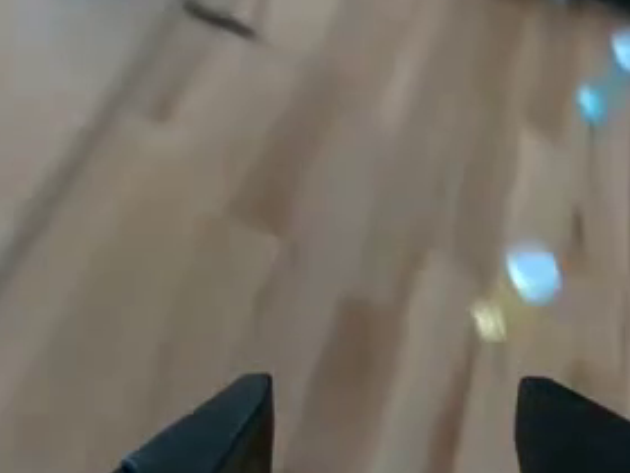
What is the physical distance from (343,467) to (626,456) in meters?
0.30

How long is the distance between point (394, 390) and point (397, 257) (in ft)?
0.29

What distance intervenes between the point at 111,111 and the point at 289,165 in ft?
0.65

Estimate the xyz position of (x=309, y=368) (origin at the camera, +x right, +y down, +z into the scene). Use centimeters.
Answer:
(-0.3, 7.1, 38.6)

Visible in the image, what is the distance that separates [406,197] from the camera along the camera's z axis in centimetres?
47.1

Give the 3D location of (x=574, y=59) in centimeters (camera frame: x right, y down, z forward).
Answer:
(21.4, -14.4, 60.0)

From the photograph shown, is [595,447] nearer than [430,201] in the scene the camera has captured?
Yes

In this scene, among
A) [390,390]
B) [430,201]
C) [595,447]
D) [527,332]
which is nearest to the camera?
[595,447]

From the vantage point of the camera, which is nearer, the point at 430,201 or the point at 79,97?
the point at 79,97

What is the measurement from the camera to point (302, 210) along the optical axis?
17.55 inches

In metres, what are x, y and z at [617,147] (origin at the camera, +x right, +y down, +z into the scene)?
(0.230, -0.067, 0.549)

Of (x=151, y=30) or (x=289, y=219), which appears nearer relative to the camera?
(x=151, y=30)

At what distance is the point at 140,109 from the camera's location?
46.2 cm

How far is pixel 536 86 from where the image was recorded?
568 mm

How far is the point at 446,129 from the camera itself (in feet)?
1.69

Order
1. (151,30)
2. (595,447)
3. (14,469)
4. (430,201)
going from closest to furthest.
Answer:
(595,447) < (151,30) < (14,469) < (430,201)

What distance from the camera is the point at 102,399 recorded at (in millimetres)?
352

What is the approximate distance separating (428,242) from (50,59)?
0.846 feet

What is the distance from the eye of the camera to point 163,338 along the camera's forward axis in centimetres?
37.7

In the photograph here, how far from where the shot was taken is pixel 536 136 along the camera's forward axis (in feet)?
1.76

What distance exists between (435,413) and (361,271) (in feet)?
0.31

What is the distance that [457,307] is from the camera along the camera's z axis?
431mm

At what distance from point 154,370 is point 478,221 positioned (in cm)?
22.9
